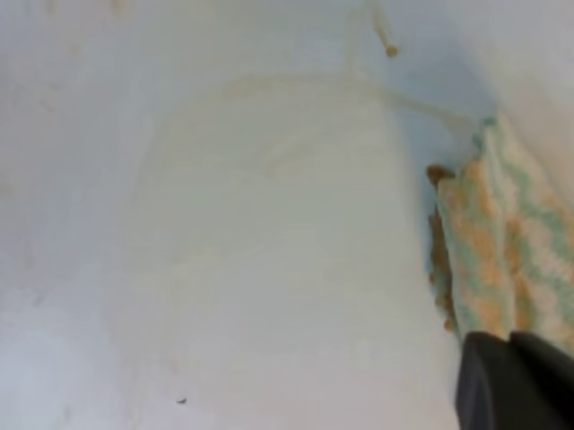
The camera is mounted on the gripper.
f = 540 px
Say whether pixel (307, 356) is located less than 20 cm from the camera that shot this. No
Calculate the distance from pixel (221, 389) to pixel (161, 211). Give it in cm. 10.2 cm
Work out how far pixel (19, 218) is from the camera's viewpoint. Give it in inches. 13.0 in
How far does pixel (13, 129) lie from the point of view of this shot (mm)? 337 mm
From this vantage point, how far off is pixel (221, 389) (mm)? 289 mm
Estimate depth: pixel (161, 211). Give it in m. 0.306 m
